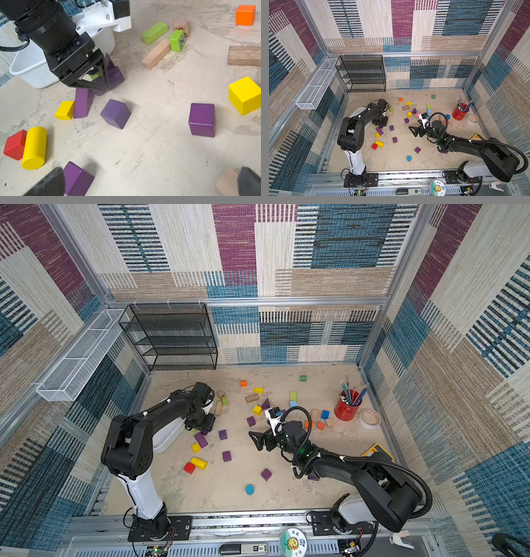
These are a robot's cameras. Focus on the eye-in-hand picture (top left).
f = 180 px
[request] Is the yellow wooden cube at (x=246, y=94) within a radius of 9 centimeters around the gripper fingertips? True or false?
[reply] false
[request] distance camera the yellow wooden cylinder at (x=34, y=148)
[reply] 27.7 centimeters
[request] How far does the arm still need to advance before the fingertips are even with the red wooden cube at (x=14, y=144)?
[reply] 15.0 centimeters
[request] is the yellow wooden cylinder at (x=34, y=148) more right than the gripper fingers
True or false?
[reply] false
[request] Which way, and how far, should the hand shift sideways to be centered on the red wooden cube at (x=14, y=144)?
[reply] left by 22.8 centimeters
